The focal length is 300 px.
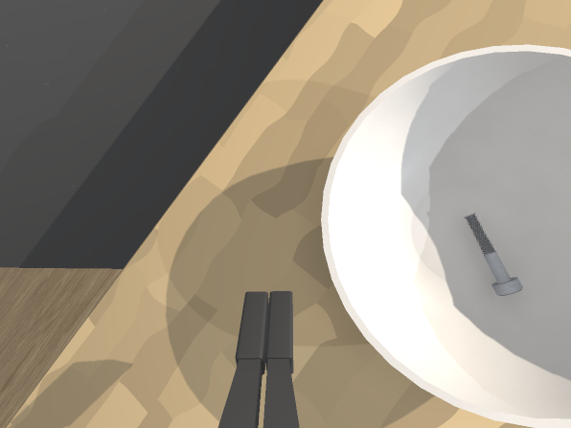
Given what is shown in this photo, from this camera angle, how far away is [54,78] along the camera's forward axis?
431 millimetres

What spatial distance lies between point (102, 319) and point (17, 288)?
4.691 feet

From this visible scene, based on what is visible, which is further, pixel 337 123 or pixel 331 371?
pixel 337 123

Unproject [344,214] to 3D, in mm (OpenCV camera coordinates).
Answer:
(28, 0, 145)

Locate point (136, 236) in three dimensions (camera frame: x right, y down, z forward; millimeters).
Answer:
(-370, 57, 771)

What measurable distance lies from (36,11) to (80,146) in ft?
0.65

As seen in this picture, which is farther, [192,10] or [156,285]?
[192,10]

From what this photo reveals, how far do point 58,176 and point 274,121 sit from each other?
1.609 feet

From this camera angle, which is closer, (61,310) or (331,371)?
(331,371)

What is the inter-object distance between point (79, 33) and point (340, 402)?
0.53 metres

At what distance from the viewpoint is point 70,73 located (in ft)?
1.45

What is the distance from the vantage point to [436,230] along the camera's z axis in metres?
0.16

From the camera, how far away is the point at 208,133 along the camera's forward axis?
0.76 m

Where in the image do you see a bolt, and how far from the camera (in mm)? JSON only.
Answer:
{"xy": [493, 261], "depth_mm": 143}

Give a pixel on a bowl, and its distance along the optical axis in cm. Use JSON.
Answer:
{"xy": [429, 260], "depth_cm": 15.7}

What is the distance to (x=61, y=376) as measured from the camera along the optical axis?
0.20 m

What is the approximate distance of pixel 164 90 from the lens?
586 mm

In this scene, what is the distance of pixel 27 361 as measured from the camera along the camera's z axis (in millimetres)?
1172

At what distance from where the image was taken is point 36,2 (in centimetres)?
37.2
